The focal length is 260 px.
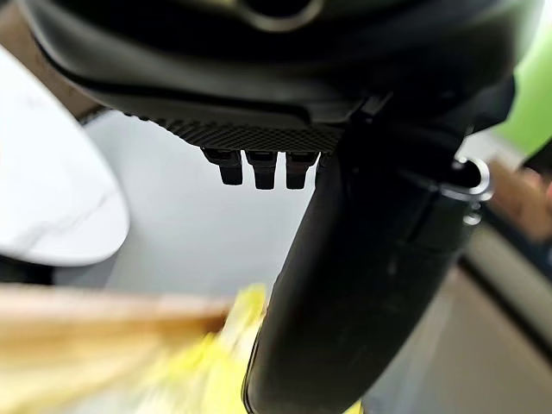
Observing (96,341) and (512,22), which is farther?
(96,341)

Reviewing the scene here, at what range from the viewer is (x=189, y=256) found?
812mm

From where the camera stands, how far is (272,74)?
4.9 centimetres

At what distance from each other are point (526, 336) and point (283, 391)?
46.4cm

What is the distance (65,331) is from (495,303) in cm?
50.7

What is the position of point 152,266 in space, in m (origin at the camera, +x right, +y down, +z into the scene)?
(-0.431, 0.153, 0.821)

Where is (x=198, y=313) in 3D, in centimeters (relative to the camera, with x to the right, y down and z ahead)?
(-9.1, 9.7, 26.4)

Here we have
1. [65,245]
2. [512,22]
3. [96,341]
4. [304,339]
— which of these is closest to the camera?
[512,22]

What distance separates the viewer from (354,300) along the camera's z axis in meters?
0.061

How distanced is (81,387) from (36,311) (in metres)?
0.049

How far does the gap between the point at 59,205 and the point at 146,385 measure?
0.655m

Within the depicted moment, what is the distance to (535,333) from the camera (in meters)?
0.354

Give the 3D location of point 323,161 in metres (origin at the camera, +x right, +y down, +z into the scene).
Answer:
(0.015, -0.025, 0.116)

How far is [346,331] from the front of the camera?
65 mm

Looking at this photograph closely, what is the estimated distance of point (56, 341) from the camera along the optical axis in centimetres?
14.9

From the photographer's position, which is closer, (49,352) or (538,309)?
(49,352)

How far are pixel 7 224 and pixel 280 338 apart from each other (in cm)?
63.4

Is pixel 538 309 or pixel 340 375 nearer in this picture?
pixel 340 375

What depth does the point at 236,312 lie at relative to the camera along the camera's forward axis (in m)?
0.306

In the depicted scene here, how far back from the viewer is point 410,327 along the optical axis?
62 millimetres

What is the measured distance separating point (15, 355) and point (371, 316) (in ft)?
0.581

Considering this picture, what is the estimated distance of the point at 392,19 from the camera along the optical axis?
4.1 cm

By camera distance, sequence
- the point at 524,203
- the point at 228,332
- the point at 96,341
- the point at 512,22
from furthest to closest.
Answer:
1. the point at 524,203
2. the point at 228,332
3. the point at 96,341
4. the point at 512,22
